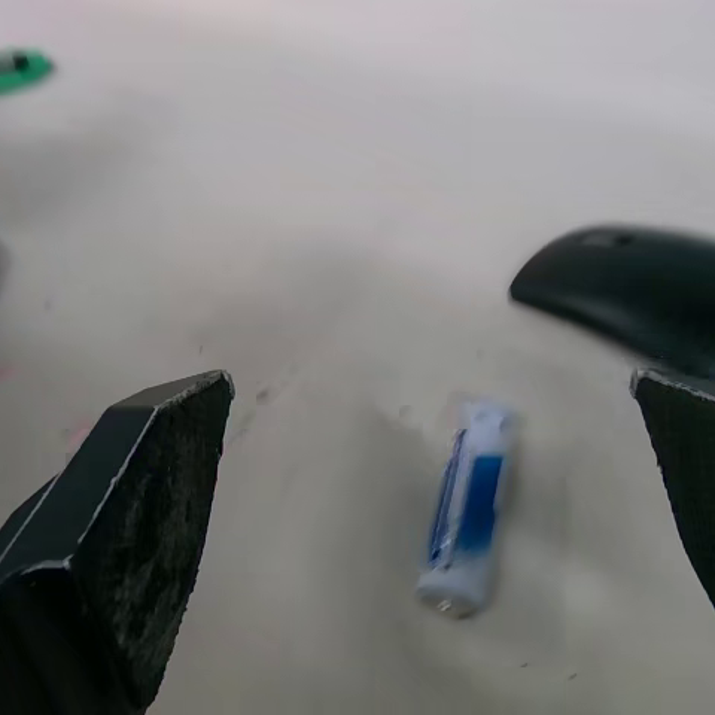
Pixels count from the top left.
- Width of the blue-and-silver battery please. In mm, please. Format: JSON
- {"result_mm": 13}
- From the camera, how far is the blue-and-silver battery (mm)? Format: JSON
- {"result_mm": 119}
